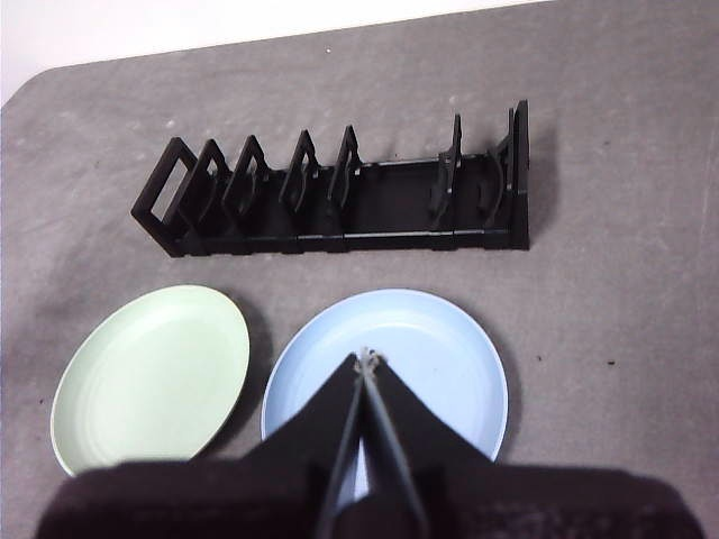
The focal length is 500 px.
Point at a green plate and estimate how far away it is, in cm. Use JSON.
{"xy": [151, 384], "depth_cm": 49.9}
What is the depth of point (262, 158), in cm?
59.5
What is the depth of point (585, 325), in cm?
41.9
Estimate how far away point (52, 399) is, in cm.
52.1
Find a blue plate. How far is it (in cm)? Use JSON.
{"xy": [440, 353], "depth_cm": 44.0}
